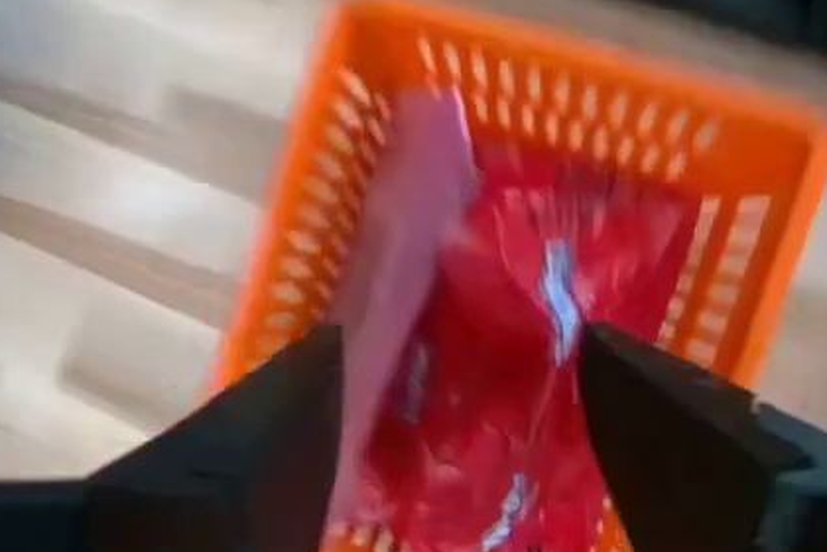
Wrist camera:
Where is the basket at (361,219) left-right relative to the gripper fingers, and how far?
left: 2.3 centimeters

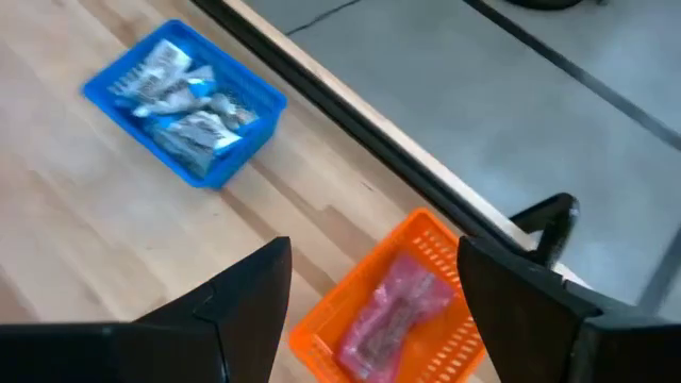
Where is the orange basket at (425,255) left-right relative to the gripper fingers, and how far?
right: 6.2 centimeters

